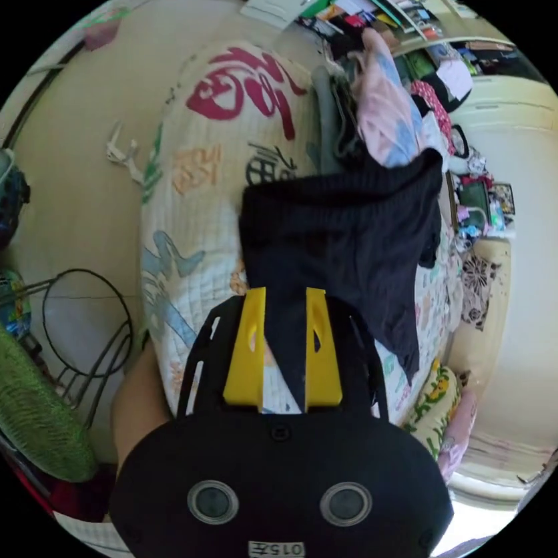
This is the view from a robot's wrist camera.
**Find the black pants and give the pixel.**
(336, 225)

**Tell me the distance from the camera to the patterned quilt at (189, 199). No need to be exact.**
around 19 centimeters

